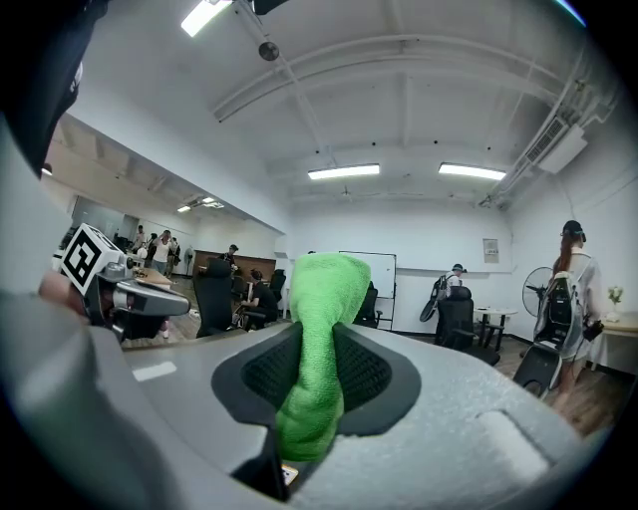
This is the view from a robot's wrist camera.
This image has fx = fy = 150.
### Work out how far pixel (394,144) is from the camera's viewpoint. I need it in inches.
80.9 in

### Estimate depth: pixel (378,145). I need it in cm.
215.6 cm

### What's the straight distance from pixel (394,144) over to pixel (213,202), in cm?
470.5 cm

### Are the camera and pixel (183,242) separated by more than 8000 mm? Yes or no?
no

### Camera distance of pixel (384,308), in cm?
276.9 cm

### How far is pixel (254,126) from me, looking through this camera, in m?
2.049 m

